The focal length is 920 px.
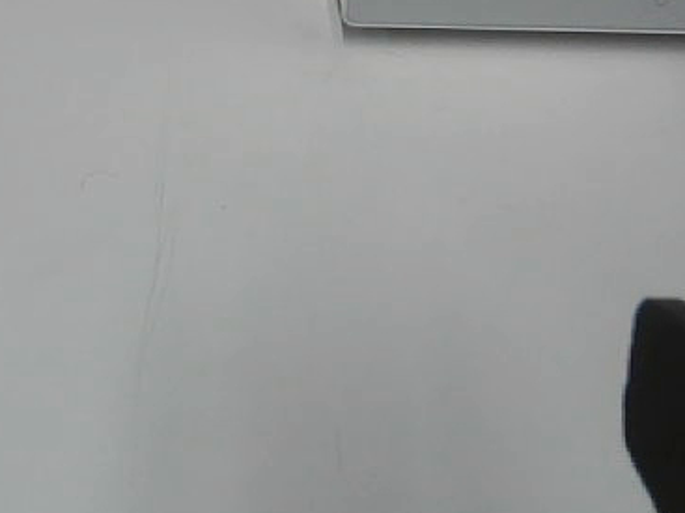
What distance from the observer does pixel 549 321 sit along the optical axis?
1.405 ft

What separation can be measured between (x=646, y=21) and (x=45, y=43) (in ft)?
1.123

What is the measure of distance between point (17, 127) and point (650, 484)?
412 mm

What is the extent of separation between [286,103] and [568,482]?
9.24 inches

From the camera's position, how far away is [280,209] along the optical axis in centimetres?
45.1

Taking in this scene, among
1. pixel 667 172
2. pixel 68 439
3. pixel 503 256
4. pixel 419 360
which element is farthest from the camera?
pixel 667 172

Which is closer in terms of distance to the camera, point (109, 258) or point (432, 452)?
point (432, 452)

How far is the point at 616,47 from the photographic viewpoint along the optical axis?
0.542 meters

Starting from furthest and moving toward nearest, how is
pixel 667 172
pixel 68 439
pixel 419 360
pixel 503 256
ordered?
pixel 667 172 → pixel 503 256 → pixel 419 360 → pixel 68 439

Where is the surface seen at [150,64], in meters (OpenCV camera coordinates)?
(-0.108, -0.107, 0.503)

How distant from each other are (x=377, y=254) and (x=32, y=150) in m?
0.184

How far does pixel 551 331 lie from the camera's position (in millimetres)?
426

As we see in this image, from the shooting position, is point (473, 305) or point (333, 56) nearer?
point (473, 305)

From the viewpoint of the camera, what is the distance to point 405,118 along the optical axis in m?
0.496

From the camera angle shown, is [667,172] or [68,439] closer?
[68,439]

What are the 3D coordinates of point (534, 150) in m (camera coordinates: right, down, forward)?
(0.100, -0.056, 0.489)

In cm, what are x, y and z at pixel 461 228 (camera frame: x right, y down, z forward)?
(5.8, -1.4, 45.5)

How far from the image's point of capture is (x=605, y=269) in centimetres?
44.8

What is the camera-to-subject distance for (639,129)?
0.504 m

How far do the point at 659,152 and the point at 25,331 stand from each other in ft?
1.084

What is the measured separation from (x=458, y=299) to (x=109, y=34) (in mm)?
252

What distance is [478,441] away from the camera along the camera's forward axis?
39.1 centimetres

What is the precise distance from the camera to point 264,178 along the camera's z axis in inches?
18.18
